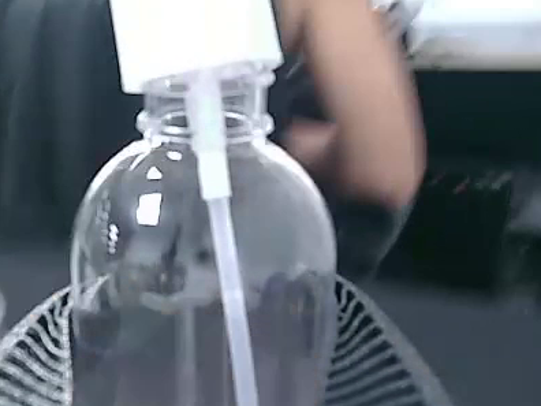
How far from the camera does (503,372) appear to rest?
11.22 inches

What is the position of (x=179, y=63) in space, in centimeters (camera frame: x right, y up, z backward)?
(-1.3, 2.0, -8.7)

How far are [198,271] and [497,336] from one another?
247 mm

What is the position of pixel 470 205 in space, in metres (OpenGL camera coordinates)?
(0.463, -0.005, -1.489)

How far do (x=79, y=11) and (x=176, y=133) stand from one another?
33.6 cm

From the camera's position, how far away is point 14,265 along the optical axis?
37.8cm

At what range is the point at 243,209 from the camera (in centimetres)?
9.6

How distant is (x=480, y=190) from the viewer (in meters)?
1.467

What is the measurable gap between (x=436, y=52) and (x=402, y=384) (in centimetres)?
140.3

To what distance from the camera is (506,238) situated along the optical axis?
1.502 m

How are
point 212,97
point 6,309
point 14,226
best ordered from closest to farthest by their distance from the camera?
point 212,97, point 6,309, point 14,226

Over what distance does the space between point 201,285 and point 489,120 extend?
1480mm

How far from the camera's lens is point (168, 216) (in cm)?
9.4

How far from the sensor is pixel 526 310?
12.67 inches

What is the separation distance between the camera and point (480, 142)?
150.2 cm

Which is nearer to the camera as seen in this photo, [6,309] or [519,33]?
[6,309]

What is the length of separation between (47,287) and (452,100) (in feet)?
4.191

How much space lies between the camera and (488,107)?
57.24 inches

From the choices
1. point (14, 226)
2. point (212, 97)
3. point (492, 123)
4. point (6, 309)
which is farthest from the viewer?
point (492, 123)

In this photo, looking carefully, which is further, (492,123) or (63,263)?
(492,123)

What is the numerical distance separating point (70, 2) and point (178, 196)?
0.345 meters

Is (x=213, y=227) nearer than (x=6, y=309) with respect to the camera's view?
Yes

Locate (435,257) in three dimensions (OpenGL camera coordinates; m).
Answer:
(0.401, -0.133, -1.569)
